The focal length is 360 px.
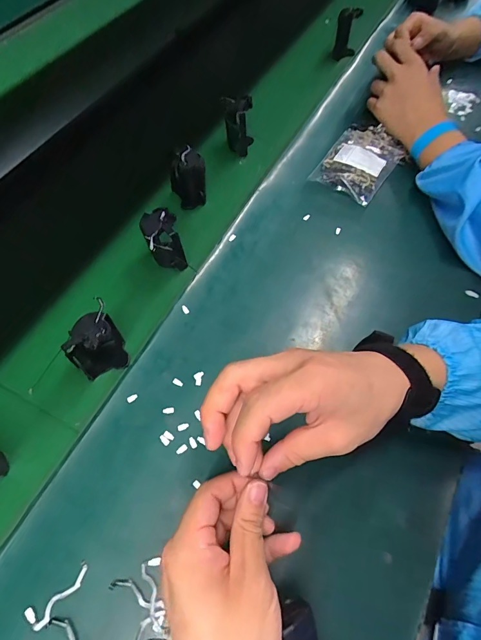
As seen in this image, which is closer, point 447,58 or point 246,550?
point 246,550

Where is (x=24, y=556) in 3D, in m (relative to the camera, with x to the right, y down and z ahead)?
(-0.182, 0.200, 0.308)

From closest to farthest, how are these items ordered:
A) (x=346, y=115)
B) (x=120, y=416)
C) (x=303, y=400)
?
1. (x=303, y=400)
2. (x=120, y=416)
3. (x=346, y=115)

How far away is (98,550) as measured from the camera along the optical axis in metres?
0.317

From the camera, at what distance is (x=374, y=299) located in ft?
1.478

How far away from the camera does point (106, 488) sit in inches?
13.39

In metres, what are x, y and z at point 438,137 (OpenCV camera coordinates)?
(0.260, -0.241, 0.481)

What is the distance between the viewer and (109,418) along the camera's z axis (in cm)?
36.2

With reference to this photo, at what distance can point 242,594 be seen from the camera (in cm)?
21.8

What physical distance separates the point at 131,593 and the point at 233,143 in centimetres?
57.4

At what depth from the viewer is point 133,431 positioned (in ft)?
1.186

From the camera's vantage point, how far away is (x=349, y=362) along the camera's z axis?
0.855ft

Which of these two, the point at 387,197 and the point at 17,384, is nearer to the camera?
the point at 17,384

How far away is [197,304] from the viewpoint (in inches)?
16.85

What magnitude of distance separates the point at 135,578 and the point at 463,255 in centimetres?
50.7

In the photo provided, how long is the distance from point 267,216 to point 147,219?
160 millimetres

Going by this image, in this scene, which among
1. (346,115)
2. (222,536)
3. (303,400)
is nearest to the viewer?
(303,400)

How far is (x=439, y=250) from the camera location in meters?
0.483

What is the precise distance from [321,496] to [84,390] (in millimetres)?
268

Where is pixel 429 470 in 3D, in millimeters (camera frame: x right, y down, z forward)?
(183, 146, 353)

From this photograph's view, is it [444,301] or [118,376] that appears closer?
[118,376]

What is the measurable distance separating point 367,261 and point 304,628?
1.272 ft

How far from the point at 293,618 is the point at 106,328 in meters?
0.274
